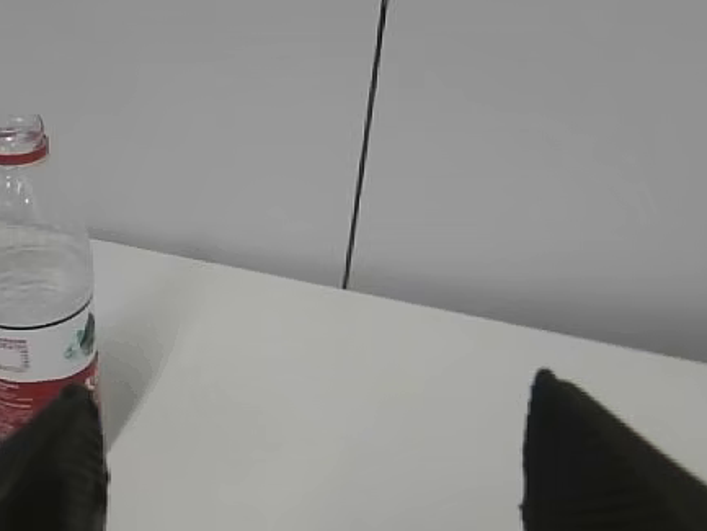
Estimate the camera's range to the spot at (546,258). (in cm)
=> Approx. 64.0 centimeters
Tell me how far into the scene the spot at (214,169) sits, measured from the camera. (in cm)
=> Approx. 64.6 centimeters
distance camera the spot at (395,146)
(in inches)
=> Approx. 24.0 inches
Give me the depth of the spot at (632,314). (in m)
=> Approx. 0.654 meters
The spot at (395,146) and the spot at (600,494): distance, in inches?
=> Approx. 20.8 inches
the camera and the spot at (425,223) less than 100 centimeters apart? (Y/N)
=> Y
